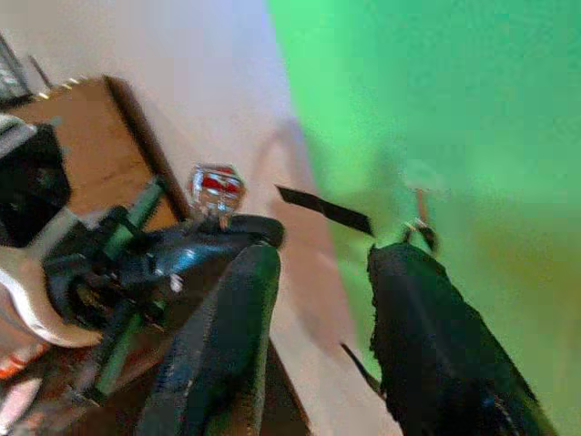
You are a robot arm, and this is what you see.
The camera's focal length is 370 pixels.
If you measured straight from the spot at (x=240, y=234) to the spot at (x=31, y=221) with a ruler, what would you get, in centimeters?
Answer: about 9.6cm
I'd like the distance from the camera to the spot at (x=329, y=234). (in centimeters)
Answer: about 31.2cm
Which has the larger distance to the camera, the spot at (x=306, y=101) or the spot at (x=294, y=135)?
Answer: the spot at (x=294, y=135)
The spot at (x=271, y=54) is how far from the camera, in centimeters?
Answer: about 24.2cm
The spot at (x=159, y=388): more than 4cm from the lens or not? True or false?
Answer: true
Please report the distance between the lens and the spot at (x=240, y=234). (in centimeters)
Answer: about 15.8cm
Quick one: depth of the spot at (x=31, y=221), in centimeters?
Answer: about 16.6cm
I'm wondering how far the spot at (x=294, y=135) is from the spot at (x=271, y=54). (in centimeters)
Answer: about 5.9cm
